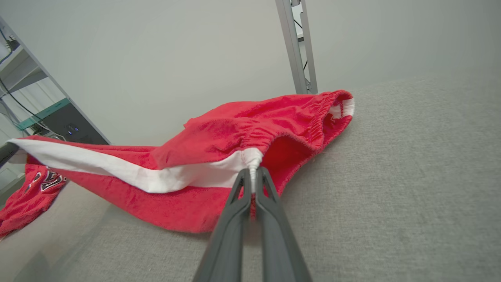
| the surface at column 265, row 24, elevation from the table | 10.1 centimeters. |
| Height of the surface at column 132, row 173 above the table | 6.2 centimeters. |
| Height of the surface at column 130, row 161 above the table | 6.9 centimeters. |
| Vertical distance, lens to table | 13.9 centimeters. |
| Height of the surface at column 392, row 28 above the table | 0.0 centimeters. |
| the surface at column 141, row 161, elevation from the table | 6.5 centimeters. |
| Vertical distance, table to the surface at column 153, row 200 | 3.5 centimeters. |
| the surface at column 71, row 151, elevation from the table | 9.7 centimeters. |
